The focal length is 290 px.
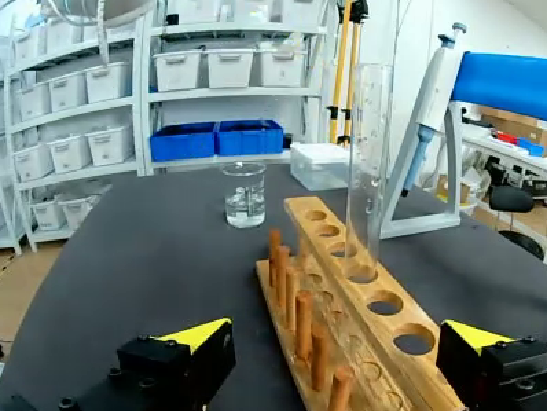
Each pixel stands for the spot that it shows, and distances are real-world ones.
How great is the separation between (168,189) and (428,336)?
0.564m

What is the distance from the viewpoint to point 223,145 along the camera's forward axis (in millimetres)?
1726

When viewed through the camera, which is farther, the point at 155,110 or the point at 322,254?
the point at 155,110

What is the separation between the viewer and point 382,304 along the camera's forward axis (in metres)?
0.256

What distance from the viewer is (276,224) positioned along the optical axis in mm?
430

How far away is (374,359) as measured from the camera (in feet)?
0.601

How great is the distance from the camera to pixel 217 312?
0.862ft

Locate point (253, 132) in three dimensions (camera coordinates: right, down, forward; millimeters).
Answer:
(-130, -436, 1713)

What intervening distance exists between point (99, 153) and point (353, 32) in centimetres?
193.2

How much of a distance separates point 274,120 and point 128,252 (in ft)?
6.344

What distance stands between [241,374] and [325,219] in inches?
5.79

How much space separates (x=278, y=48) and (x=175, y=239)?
151.7 cm

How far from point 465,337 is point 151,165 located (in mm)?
1910

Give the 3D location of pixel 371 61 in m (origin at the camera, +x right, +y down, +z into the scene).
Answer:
(0.805, -1.303, 2.247)

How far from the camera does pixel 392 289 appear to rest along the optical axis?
0.156 meters

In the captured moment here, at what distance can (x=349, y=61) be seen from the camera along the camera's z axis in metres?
2.030

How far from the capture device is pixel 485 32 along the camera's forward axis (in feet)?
7.350

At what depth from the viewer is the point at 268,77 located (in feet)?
5.403

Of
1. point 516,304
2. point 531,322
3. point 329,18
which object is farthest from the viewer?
point 329,18

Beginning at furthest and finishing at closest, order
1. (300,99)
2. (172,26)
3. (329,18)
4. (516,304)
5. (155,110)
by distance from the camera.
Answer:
(300,99), (155,110), (329,18), (172,26), (516,304)

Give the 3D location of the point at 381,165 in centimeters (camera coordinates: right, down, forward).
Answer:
(5.6, -2.2, 14.5)

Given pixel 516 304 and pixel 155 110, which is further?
pixel 155 110

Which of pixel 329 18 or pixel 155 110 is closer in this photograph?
pixel 329 18
